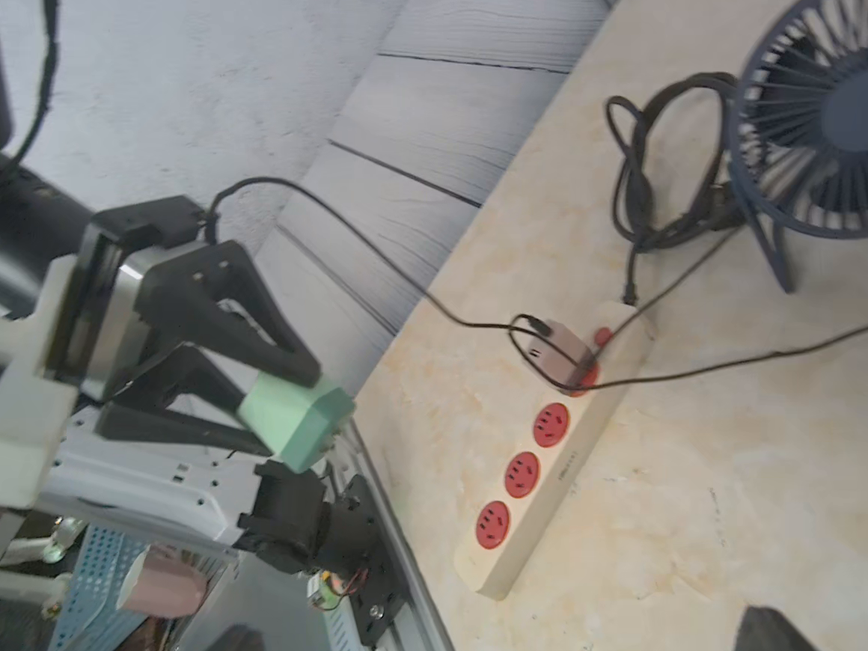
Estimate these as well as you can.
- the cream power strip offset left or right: right: 5.9 cm
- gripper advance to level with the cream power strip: 26.5 cm
